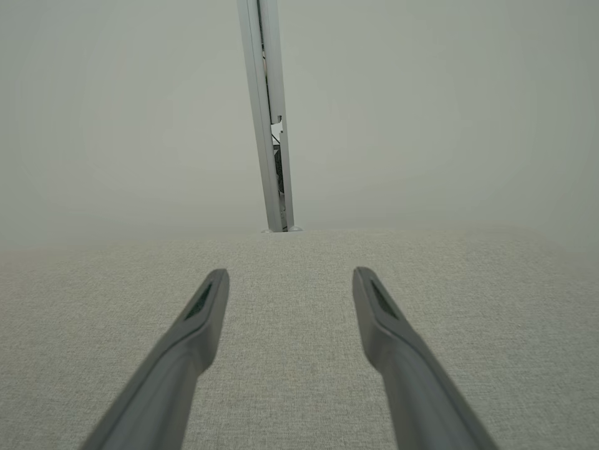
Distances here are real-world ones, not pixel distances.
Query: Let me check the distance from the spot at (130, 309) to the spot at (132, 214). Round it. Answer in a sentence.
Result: The segment joining the spot at (130, 309) and the spot at (132, 214) has a length of 54 cm.
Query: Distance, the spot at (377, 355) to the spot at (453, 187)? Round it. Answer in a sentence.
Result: The actual distance between the spot at (377, 355) and the spot at (453, 187) is close to 74 cm.
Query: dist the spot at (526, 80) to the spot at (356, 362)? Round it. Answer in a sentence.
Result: The distance separating the spot at (526, 80) and the spot at (356, 362) is roughly 69 cm.
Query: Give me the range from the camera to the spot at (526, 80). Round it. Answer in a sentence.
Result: In camera coordinates, the spot at (526, 80) has a depth of 63 cm.
